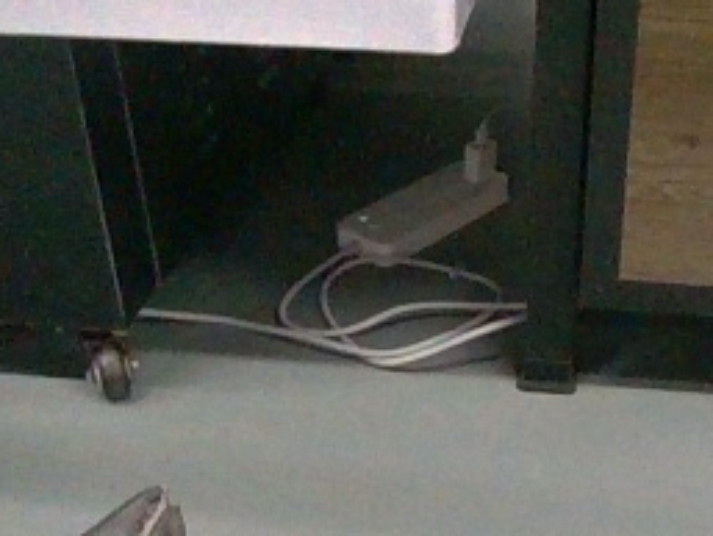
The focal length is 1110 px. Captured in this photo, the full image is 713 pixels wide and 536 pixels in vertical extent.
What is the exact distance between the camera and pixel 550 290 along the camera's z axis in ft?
3.007

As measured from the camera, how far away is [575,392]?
97.1 cm

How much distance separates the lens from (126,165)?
0.982 m

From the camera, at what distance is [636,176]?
84.7 cm
